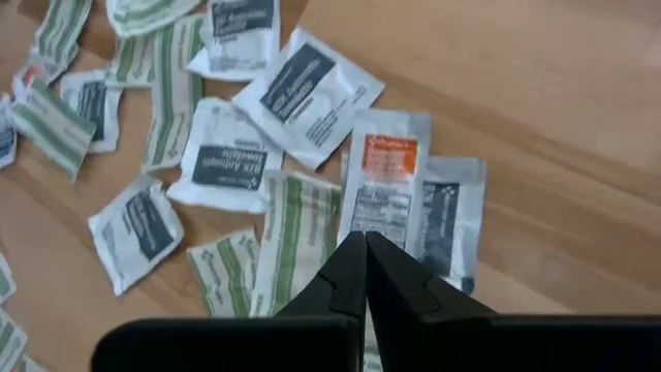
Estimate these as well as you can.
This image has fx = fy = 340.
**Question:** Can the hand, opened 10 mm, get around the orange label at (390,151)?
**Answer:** Nope

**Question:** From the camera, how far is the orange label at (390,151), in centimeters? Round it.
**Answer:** 13 cm from the camera.

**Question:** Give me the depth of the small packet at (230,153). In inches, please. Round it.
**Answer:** Looks like 6 in.

